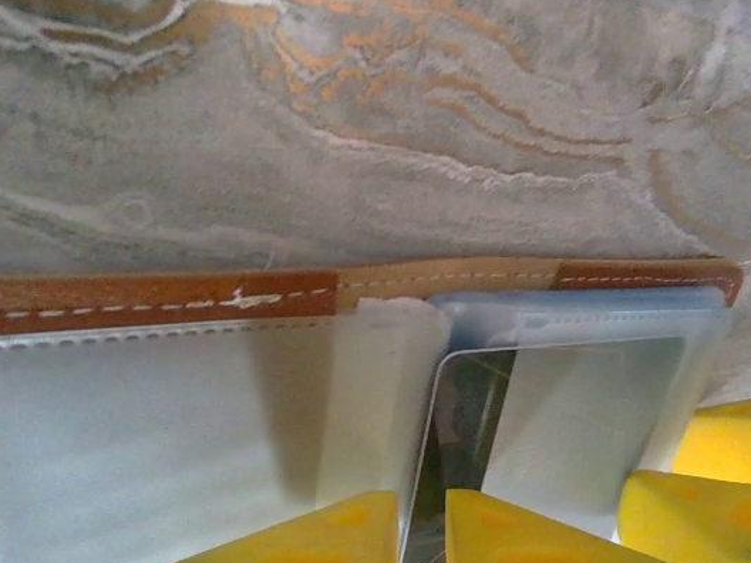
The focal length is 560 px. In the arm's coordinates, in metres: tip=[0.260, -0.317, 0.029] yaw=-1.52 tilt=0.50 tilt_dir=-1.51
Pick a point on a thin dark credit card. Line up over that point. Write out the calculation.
Thin dark credit card: at (460, 417)
Where the gripper would land: (414, 511)
Offset right in the image ≈ 0.008 m
Offset up in the image ≈ 0.017 m
Image right, in the arm's axes = (cos(yaw), sin(yaw)) = (cos(-1.52), sin(-1.52)) = (0.051, -0.999)
Image up, in the arm's axes = (-sin(yaw), cos(yaw)) = (0.999, 0.051)
Move = offset right × image right + offset up × image up = 0.008 × (0.051, -0.999) + 0.017 × (0.999, 0.051) = (0.017, -0.007) m
New position = tip + move = (0.260, -0.317) + (0.017, -0.007) = (0.277, -0.324) m
Length of the move = √(0.017² + (-0.007)²) = 0.018 m
Lined up already (within 0.02 m)? 0.018 < 0.02, so yes
